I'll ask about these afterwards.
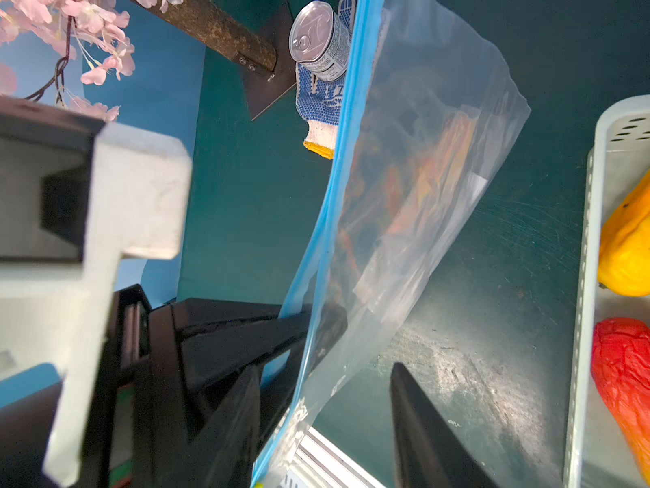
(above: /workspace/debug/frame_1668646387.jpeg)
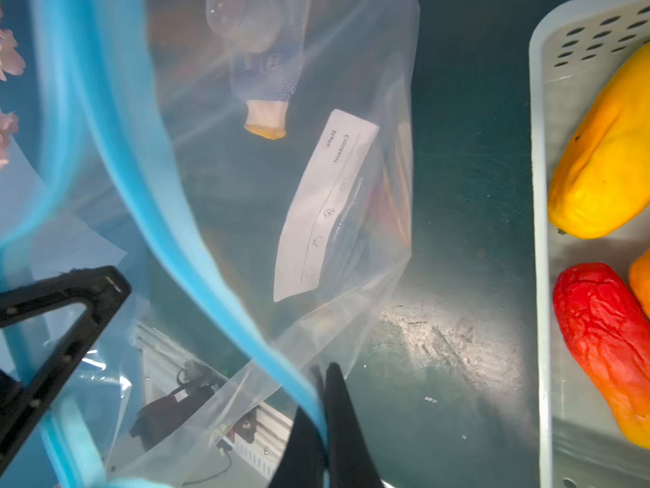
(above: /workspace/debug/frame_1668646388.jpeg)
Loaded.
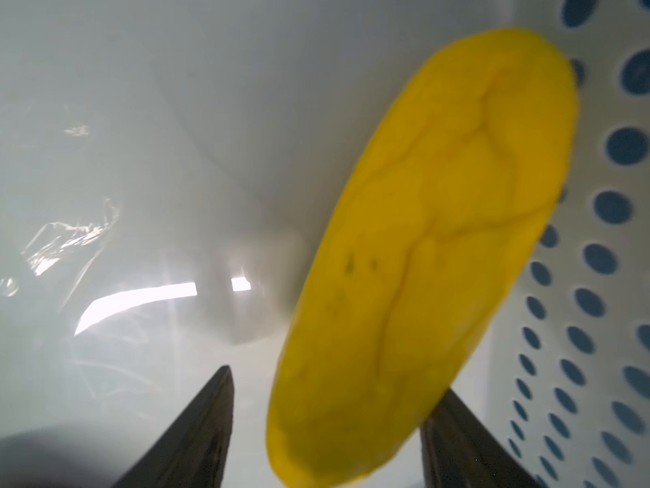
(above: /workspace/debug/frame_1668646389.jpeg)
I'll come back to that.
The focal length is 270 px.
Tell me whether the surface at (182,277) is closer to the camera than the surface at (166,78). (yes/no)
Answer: No.
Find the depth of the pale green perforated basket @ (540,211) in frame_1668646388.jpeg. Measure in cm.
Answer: 16.6
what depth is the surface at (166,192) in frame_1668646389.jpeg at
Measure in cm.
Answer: 7.5
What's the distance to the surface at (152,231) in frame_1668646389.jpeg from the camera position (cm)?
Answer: 7.9
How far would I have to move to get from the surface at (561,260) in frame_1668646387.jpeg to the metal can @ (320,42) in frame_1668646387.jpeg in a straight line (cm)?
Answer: 36.1
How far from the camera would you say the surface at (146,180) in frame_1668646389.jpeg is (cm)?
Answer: 7.3
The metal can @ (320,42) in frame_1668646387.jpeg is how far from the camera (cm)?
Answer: 34.7
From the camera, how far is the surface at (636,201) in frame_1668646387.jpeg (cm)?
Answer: 21.8
